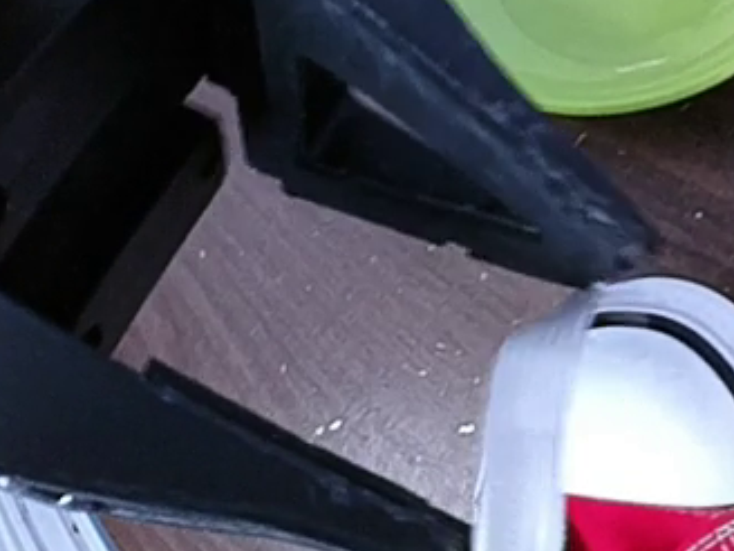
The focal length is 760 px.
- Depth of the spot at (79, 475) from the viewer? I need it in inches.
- 2.7 in
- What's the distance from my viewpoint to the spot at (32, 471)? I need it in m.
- 0.067 m
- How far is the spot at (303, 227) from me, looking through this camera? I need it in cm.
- 28.5 cm
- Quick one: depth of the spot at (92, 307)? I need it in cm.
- 11.4 cm
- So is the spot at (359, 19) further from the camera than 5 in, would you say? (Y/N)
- N
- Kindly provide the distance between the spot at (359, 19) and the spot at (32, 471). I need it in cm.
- 6.5 cm
